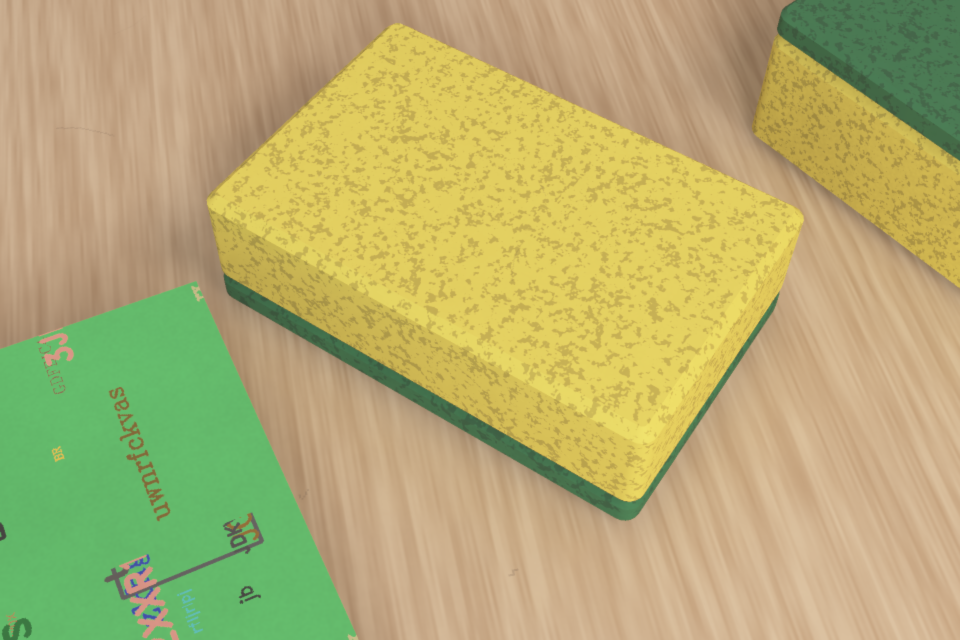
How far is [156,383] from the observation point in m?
0.221

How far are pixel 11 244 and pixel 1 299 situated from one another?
0.014 metres

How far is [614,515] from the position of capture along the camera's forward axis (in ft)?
0.759

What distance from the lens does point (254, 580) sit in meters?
0.200

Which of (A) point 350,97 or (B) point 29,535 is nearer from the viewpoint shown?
(B) point 29,535

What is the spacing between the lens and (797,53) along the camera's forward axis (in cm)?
26.5

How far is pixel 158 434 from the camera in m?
0.215

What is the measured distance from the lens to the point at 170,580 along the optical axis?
0.200 m

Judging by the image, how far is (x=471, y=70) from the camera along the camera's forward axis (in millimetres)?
259

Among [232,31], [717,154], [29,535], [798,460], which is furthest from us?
[232,31]

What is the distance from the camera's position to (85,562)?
201 millimetres

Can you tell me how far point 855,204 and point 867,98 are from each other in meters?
0.026

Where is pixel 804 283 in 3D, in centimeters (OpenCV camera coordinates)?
(6.6, -0.7, 26.5)

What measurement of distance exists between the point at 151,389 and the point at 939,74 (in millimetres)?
158

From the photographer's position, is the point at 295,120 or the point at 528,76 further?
the point at 528,76

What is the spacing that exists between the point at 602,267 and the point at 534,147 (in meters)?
0.031

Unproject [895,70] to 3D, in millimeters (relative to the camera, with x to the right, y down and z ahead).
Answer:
(80, -48, 252)

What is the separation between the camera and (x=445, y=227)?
0.234 metres

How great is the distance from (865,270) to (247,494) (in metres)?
0.135

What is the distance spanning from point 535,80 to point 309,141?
72mm

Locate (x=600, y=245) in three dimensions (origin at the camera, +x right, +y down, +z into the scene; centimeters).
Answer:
(2.1, -1.3, 23.3)

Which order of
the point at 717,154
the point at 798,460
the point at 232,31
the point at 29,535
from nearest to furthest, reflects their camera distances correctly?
the point at 29,535 < the point at 798,460 < the point at 717,154 < the point at 232,31
